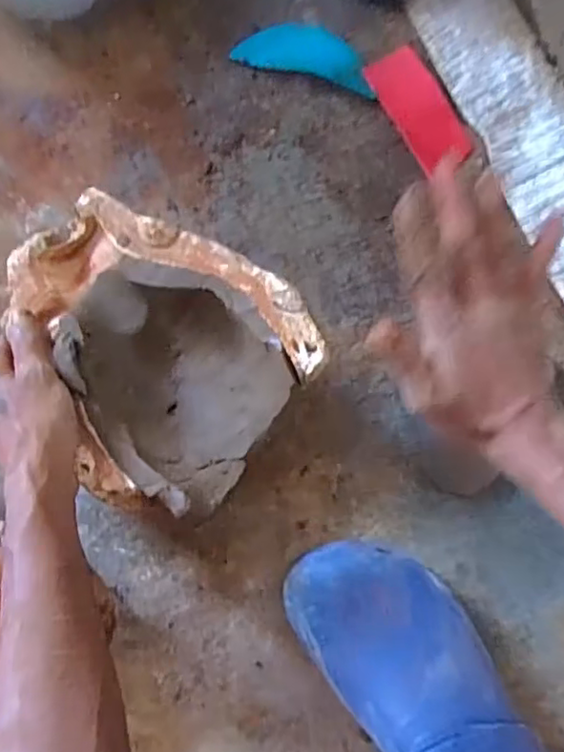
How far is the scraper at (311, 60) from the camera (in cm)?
50.7
